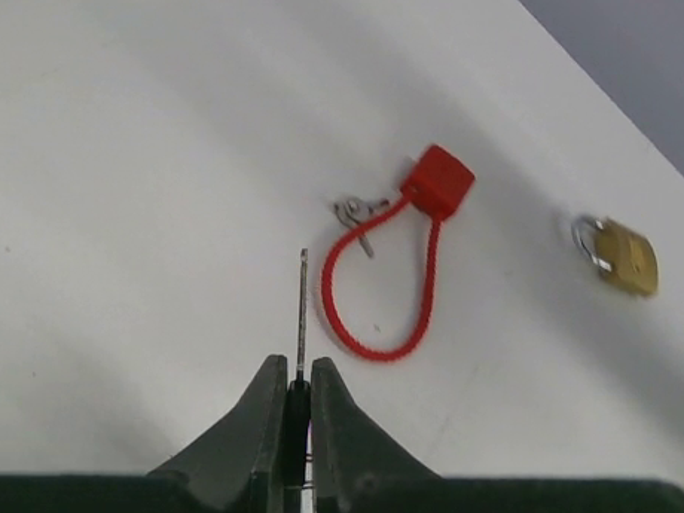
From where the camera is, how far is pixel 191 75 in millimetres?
294

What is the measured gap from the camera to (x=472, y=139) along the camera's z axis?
0.390m

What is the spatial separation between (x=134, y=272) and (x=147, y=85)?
0.100 meters

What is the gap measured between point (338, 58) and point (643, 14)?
326 mm

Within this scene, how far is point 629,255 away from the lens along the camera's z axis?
39.5 centimetres

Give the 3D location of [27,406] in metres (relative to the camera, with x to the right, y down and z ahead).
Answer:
(-0.109, 0.052, 0.190)

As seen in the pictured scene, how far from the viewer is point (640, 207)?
1.520ft

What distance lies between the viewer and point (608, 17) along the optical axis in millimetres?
541

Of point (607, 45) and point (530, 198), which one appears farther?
point (607, 45)

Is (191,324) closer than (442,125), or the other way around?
(191,324)

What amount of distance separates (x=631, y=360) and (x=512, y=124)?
0.179m

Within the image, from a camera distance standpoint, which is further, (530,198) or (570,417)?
(530,198)

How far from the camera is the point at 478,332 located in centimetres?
31.4

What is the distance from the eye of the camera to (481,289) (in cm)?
33.1

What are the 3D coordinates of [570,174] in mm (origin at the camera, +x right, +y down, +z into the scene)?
(165, -59, 431)

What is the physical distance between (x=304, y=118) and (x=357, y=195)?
52mm

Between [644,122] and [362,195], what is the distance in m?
0.391

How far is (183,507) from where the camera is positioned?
0.037 metres

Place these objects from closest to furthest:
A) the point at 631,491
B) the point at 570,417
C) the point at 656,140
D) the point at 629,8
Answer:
the point at 631,491 → the point at 570,417 → the point at 629,8 → the point at 656,140

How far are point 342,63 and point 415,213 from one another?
10.5 centimetres

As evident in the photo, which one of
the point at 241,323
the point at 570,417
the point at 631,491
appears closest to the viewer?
the point at 631,491

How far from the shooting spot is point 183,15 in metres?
0.310

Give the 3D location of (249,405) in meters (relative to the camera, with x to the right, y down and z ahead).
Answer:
(-0.017, 0.028, 0.105)
